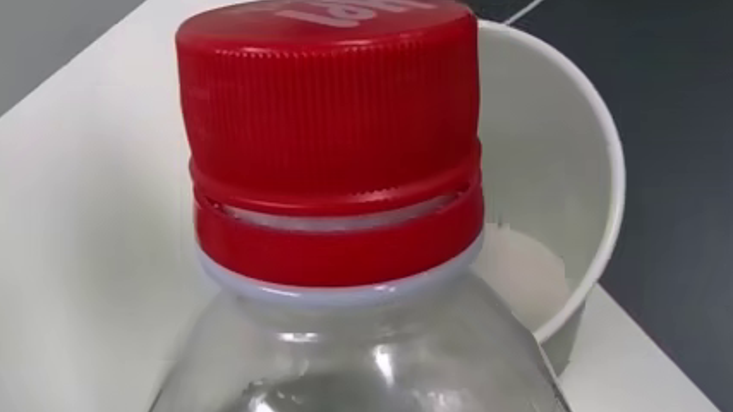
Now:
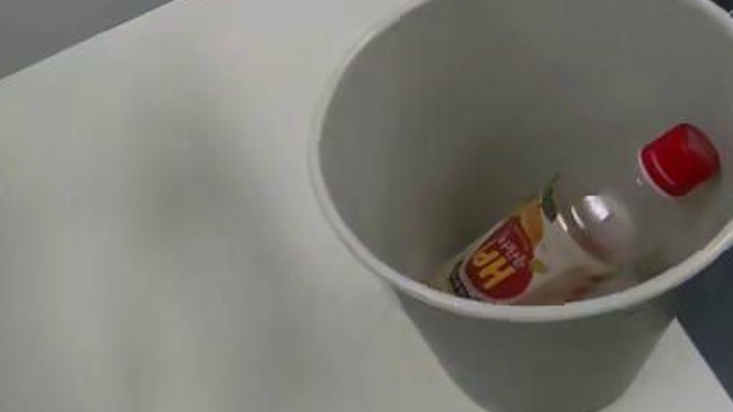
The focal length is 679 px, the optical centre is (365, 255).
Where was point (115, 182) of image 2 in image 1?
[55, 263]
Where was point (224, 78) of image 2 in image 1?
[131, 135]
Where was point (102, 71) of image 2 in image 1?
[11, 152]
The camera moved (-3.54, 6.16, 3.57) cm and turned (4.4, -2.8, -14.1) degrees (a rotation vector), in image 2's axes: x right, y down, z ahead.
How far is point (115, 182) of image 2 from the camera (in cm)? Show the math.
Same point in image 1: (55, 263)
Lens distortion: small
Without the rotation = (55, 263) rotated by (-4.4, 2.8, 14.1) degrees = (95, 244)
Shift in y = 244 - 182 = 62 px
Pixels from centre = 244 - 255 = -11 px
Depth = (focal length * move down - pixels from centre * move ahead) / shift = (679 * 6.16 - (-11) * 3.57) / 62 = (4182.64 - (-39.27)) / 62 = 4221.91 / 62 = 68.1 cm
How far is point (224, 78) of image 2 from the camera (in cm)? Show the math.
Same point in image 1: (131, 135)
Lens distortion: small
Without the rotation = (131, 135) rotated by (-4.4, 2.8, 14.1) degrees = (199, 141)
Shift in y = 141 - 78 = 63 px
Pixels from centre = 141 - 255 = -114 px
Depth = (focal length * move down - pixels from centre * move ahead) / shift = (679 * 6.16 - (-114) * 3.57) / 63 = (4182.64 - (-406.98)) / 63 = 4589.62 / 63 = 72.9 cm
